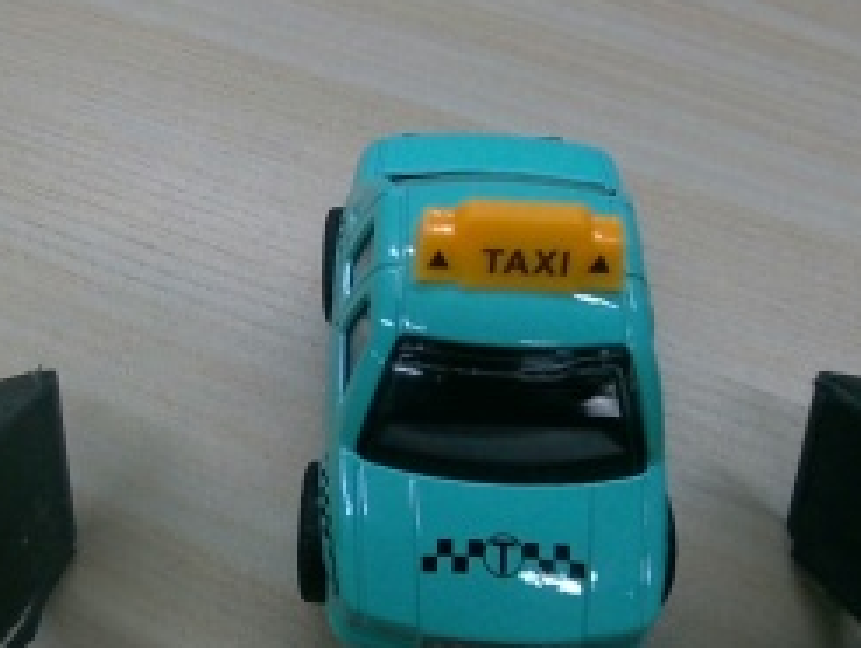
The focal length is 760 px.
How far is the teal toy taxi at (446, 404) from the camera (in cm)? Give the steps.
Actual span ≈ 3.4 cm
Edge pixels: (327, 404), (659, 404)
Apparent span = 659 − 327 = 332 px
Depth = focal length × actual span / apparent span = 760 × 3.4 / 332 = 7.8 cm
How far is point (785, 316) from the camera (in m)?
0.112
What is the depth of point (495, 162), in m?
0.091
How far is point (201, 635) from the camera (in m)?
0.092
